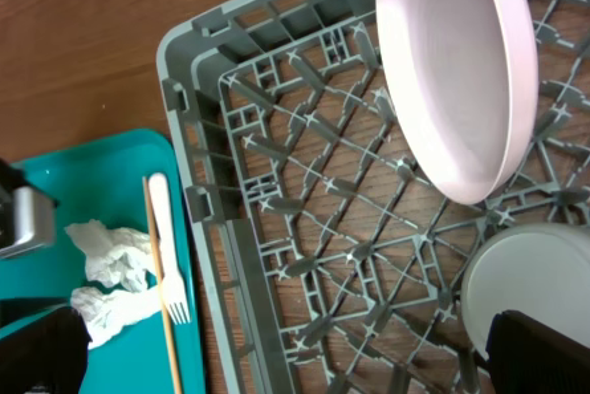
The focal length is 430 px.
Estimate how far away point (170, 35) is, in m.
0.36
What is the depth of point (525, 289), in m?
0.26
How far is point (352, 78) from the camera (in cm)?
40.0
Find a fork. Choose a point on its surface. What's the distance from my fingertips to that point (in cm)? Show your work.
Where the fingertips would meet: at (285, 332), depth ≈ 9.5 cm
Fork: at (174, 291), depth ≈ 43.8 cm
Ahead = object depth - fingertip depth = 43.8 - 9.5 = 34.3 cm
Right of the fingertips ≈ -11.4 cm
Down from the fingertips ≈ 8.4 cm
Distance = sqrt(ahead^2 + right^2 + down^2) = sqrt(34.3^2 + (-11.4)^2 + 8.4^2) = 37.1 cm
